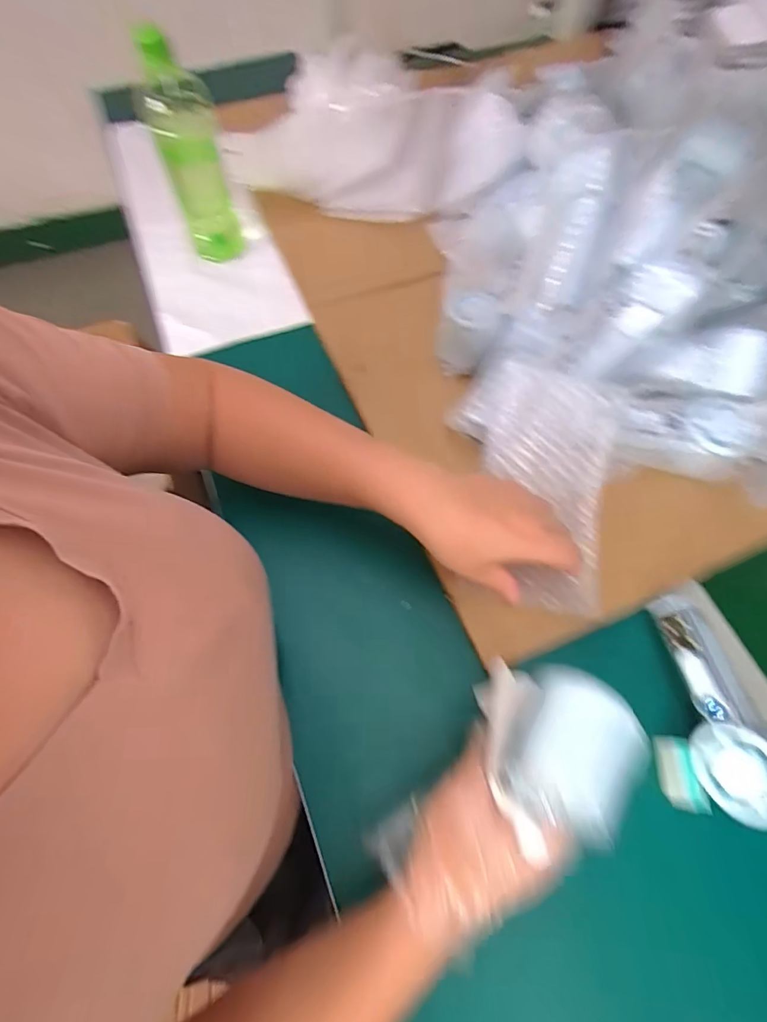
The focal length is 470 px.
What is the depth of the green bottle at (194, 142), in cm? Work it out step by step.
Edges: (139, 23), (235, 259)
Real span ≈ 27.7 cm
Apparent span = √((235 − 139)² + (259 − 23)²) = 255 px
Depth = focal length × real span / apparent span = 470 × 27.7 / 255 = 51.1 cm
